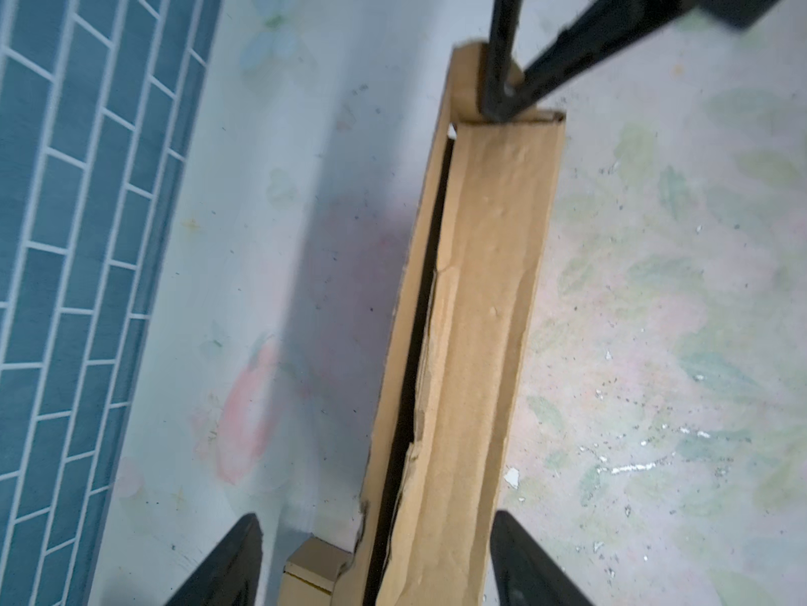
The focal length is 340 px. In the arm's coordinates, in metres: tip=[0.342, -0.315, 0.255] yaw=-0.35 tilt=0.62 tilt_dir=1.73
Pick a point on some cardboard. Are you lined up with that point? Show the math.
Cardboard: pixel (441, 430)
Going straight down, the gripper lands at: (417, 454)
Gap right in the picture ≈ 0.010 m
Gap up in the picture ≈ 0.009 m
Picture right, in the arm's axes = (cos(yaw), sin(yaw)) = (cos(-0.35), sin(-0.35)) = (0.939, -0.343)
Picture up, in the arm's axes = (-sin(yaw), cos(yaw)) = (0.343, 0.939)
Move = gap right × picture right + gap up × picture up = 0.010 × (0.939, -0.343) + 0.009 × (0.343, 0.939) = (0.012, 0.005) m
New position = tip + move = (0.342, -0.315) + (0.012, 0.005) = (0.354, -0.310) m
Length of the move = √(0.012² + 0.005²) = 0.013 m
Lined up (within 0.02 m)? 0.013 < 0.02, so yes
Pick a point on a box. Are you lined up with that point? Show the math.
Box: pixel (312, 566)
Going straight down, the gripper lands at: (417, 454)
Gap right in the picture ≈ -0.130 m
Gap up in the picture ≈ -0.144 m
Picture right, in the arm's axes = (cos(yaw), sin(yaw)) = (cos(-0.35), sin(-0.35)) = (0.939, -0.343)
Picture up, in the arm's axes = (-sin(yaw), cos(yaw)) = (0.343, 0.939)
Move = gap right × picture right + gap up × picture up = -0.130 × (0.939, -0.343) + (-0.144) × (0.343, 0.939) = (-0.171, -0.091) m
New position = tip + move = (0.342, -0.315) + (-0.171, -0.091) = (0.171, -0.406) m
Length of the move = √((-0.171)² + (-0.091)²) = 0.194 m
Lined up (within 0.02 m)? 0.194 ≥ 0.02, so no
